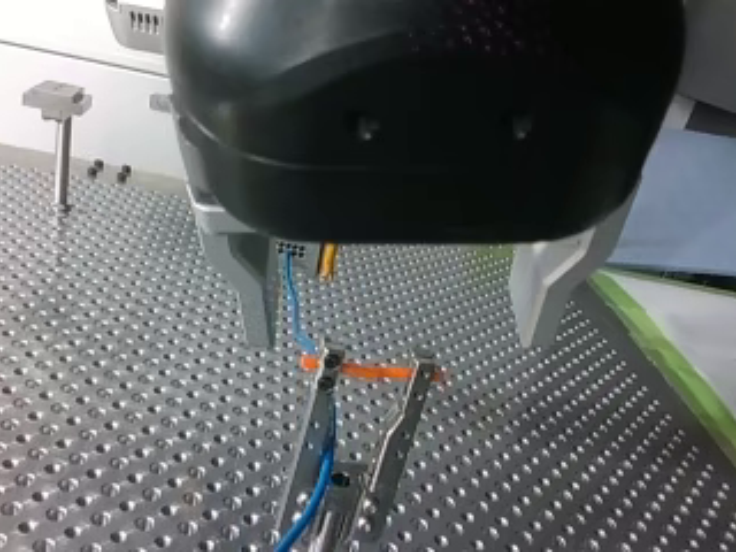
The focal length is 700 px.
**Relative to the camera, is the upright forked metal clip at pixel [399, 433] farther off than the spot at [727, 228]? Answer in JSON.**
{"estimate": false}

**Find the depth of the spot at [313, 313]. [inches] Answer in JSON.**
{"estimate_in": 22.3}

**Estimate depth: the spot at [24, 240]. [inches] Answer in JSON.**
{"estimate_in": 22.2}

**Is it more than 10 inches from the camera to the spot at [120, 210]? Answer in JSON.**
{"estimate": true}

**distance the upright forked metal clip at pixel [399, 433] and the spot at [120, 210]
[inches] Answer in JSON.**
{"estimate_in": 21.6}

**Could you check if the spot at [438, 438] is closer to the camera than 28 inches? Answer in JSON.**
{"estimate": true}

